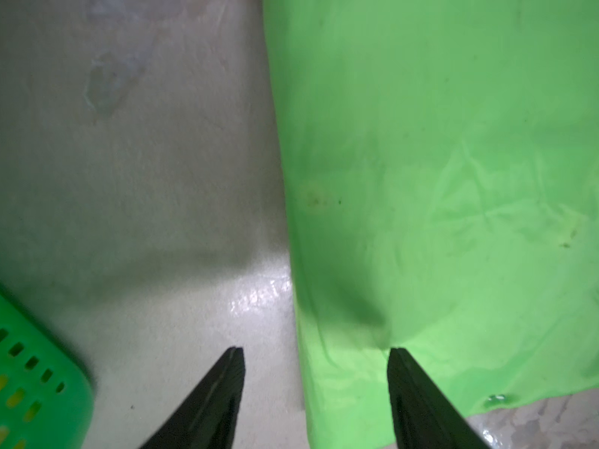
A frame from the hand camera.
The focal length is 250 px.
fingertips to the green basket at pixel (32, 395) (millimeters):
left by 112; down by 12; back by 5
